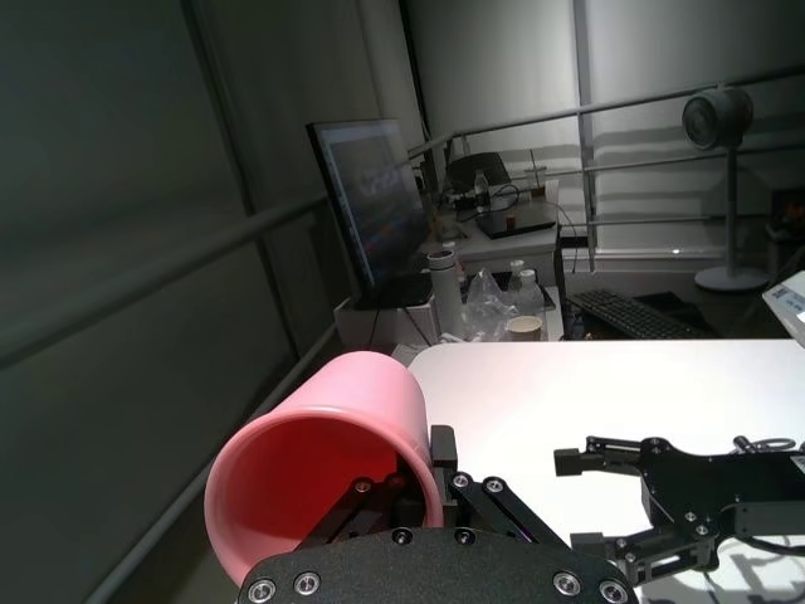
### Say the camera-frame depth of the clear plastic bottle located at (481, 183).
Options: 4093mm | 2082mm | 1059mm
2082mm

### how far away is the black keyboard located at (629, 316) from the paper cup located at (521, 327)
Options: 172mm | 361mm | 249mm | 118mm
361mm

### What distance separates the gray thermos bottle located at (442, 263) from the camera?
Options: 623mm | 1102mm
1102mm

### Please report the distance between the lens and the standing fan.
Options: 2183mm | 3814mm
2183mm

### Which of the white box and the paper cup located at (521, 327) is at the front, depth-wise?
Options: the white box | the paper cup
the paper cup

